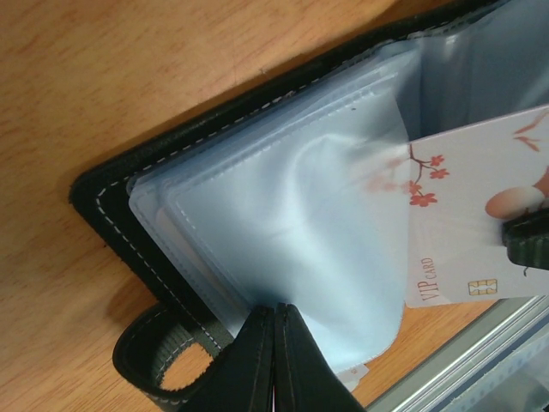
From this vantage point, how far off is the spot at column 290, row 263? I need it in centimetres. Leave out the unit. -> 8.4
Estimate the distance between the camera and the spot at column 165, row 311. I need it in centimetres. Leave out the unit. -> 8.8
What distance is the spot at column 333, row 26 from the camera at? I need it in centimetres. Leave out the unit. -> 7.1
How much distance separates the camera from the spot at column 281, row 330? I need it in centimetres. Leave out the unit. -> 7.7
